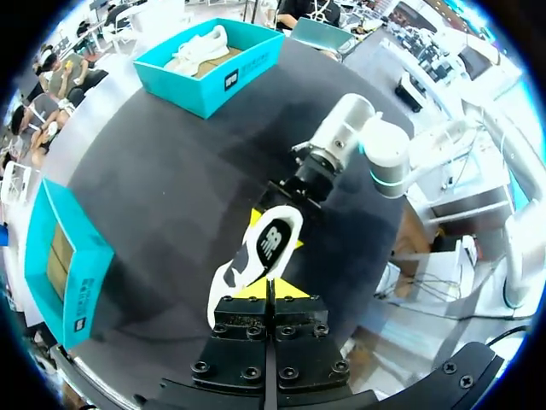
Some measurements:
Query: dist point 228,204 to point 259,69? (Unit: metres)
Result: Around 0.437 metres, point to point.
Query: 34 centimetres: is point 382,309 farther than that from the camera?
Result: yes
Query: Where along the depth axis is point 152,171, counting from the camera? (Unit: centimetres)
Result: Roughly 36.1 centimetres from the viewpoint.
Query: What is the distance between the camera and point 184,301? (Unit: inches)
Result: Estimated at 12.8 inches.
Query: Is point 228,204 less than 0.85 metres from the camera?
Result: yes
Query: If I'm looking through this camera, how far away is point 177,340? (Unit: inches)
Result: Approximately 11.8 inches.
